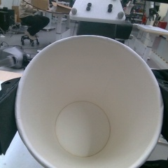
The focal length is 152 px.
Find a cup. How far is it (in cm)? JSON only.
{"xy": [83, 87], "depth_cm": 11.2}
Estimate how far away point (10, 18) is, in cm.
343.0
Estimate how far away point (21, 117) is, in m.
0.08
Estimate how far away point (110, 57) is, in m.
0.10
